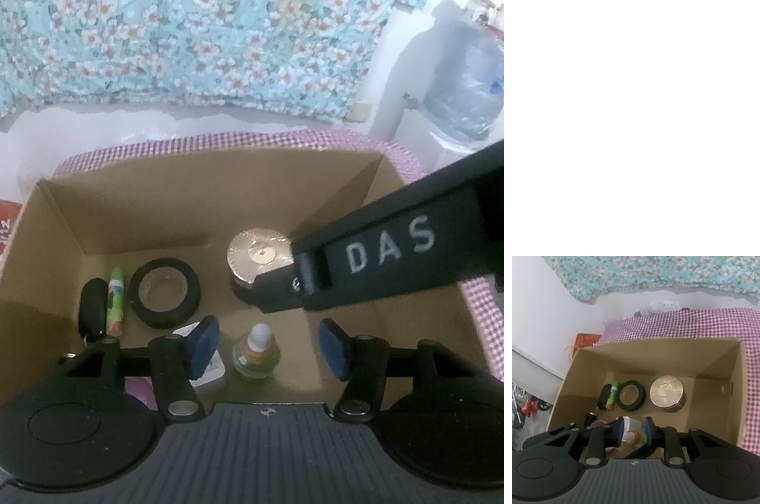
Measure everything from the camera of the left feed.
Q: What distance is there between the black tape roll at pixel (165,292) and the gold-lidded jar at pixel (259,256), in inches?
A: 4.0 in.
Q: From the camera's viewpoint, is the gold-lidded jar at pixel (259,256) closer in than pixel (302,49)?
A: Yes.
Q: Can you tell how far the green tube at pixel (116,300) is from the camera, in inches?
A: 10.0 in.
Q: The cardboard box at pixel (206,201) — depth, in inches?
A: 10.1 in.
Q: Between the black tape roll at pixel (165,292) and pixel (406,341), which is further from where the shot was taken?
A: The black tape roll at pixel (165,292).
Q: What's the depth of the black fob at pixel (92,309) in this frame, in inches?
A: 9.7 in.
Q: How far is the cardboard box at pixel (206,201) from the green tube at pixel (116,300), in inches?
A: 5.0 in.
Q: How distant is pixel (302,49) from the black fob at pixel (92,309), in inches?
A: 31.4 in.
